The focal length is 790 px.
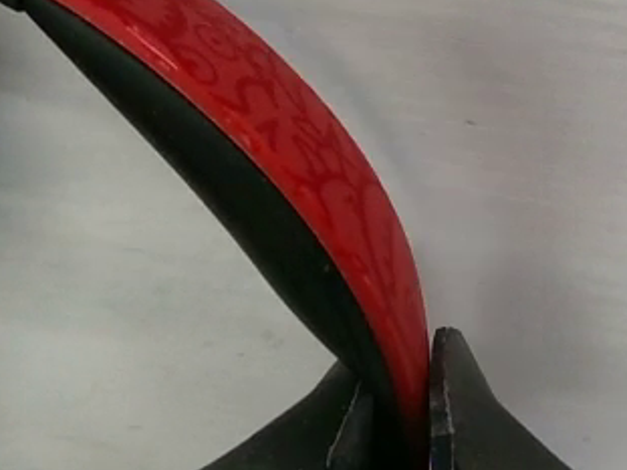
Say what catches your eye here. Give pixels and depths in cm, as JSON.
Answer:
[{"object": "red headband", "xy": [255, 128], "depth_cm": 10.4}]

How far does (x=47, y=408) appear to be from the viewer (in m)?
0.200

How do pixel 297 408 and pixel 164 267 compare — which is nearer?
pixel 297 408

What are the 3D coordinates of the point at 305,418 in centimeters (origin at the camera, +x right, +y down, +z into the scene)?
(-0.1, 2.5, 11.0)

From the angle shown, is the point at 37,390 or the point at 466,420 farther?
the point at 37,390

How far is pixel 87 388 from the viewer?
0.643 ft

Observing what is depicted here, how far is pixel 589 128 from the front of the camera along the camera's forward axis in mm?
155

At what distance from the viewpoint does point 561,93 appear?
6.09 inches

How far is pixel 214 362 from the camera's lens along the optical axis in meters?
0.187

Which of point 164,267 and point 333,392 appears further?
point 164,267

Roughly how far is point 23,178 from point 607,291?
13.0 cm

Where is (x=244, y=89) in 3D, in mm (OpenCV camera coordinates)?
(-9, -19, 107)

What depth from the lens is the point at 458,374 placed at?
127 millimetres

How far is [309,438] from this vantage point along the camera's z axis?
0.101 meters

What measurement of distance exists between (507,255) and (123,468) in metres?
0.107

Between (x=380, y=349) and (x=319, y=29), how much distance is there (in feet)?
0.255

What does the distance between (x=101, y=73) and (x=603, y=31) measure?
97 millimetres

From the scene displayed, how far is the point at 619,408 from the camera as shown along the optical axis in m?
0.169
